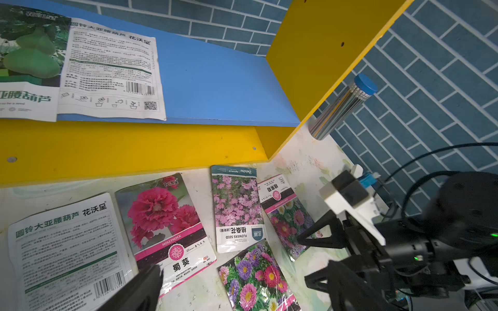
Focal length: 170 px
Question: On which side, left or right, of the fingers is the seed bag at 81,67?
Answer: left

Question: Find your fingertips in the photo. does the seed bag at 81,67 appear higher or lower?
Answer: higher

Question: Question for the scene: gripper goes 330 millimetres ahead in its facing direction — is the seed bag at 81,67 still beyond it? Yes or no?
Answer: no

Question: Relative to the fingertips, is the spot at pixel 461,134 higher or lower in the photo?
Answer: higher

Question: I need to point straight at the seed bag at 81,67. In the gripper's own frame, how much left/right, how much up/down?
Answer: 203 millimetres left, 94 millimetres up

